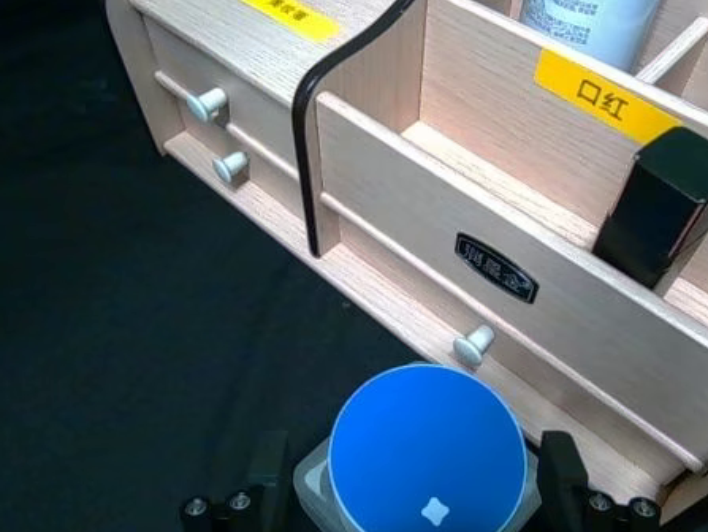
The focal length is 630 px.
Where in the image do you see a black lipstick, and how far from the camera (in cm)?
(662, 205), 14.2 cm

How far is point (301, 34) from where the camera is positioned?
23.9 centimetres

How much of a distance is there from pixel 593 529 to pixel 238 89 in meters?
0.19

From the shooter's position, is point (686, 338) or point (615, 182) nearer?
point (686, 338)

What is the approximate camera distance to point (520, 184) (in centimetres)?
23.9

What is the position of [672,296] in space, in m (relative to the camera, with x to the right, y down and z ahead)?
(0.109, 0.011, 0.208)

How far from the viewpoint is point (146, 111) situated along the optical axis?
29.7 centimetres

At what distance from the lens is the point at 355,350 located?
0.25 metres

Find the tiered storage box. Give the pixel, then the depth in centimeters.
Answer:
(407, 214), 20.7 centimeters

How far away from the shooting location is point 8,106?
13.54 inches

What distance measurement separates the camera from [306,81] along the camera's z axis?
0.20m

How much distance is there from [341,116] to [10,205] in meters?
0.19

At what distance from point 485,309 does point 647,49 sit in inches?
4.74

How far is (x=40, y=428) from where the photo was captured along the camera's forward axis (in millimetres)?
235

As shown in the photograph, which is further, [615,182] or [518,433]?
[615,182]

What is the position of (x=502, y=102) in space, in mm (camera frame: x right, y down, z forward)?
(54, -59, 221)

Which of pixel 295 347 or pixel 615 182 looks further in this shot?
pixel 295 347

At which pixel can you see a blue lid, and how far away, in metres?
[426,461], 0.167 metres

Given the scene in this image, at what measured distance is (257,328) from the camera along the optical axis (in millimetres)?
257

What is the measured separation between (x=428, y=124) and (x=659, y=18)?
0.10 meters
